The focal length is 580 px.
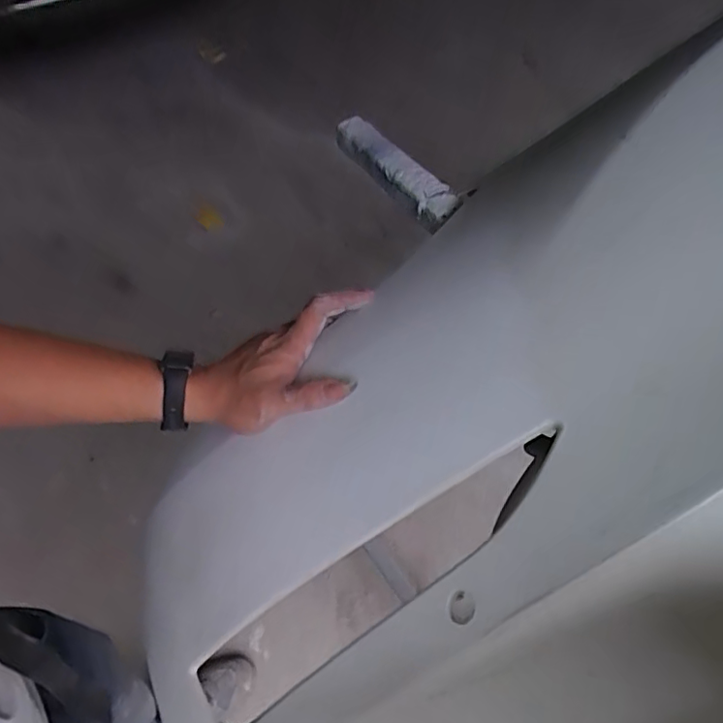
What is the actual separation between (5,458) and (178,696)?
1.106m

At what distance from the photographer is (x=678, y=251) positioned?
0.369m

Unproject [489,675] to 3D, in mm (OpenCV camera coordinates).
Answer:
(74, 181, 337)

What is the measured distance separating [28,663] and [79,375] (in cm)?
20.6

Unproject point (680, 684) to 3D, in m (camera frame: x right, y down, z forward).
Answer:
(0.164, 0.166, 0.299)

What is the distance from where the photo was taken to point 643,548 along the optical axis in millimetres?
305

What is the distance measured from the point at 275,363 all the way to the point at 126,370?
108mm

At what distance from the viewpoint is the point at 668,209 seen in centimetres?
33.4

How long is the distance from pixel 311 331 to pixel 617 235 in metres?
0.222

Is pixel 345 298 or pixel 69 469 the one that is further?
pixel 69 469

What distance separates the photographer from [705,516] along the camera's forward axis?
0.302m

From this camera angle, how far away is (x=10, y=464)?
1.334 m

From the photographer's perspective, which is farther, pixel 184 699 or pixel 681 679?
pixel 184 699

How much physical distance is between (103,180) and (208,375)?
1.505 meters

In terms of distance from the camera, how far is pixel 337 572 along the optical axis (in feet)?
3.958

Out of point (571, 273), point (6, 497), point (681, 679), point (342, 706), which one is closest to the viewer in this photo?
point (681, 679)

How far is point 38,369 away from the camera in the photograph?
1.341 feet

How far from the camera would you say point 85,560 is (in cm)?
131.9

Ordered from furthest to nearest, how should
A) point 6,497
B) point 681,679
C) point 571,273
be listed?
point 6,497 > point 571,273 > point 681,679

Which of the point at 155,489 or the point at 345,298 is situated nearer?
the point at 345,298

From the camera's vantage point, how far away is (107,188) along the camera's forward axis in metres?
1.686

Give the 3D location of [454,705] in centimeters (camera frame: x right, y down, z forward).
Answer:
(5.5, 20.6, 35.0)

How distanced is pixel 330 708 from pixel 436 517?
0.717 metres
